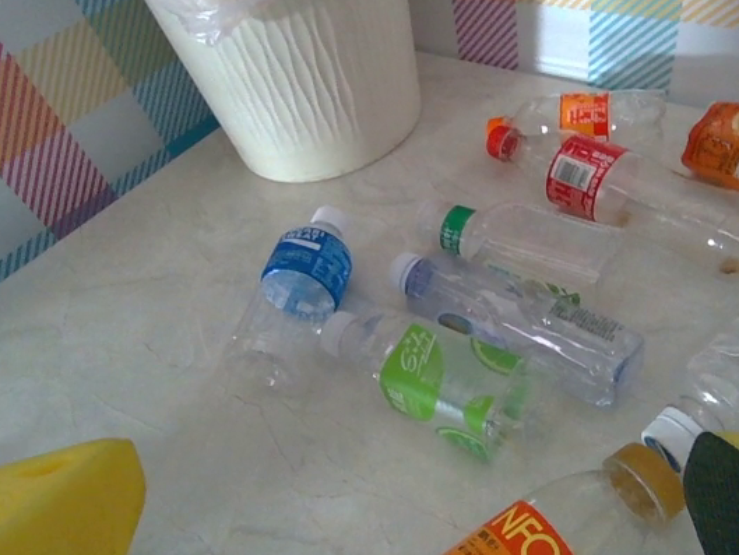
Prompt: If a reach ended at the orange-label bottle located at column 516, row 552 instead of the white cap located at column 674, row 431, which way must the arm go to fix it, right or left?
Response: right

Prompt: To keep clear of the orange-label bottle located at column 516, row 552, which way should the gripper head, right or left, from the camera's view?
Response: left

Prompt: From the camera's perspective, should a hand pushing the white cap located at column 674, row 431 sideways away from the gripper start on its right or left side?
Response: left

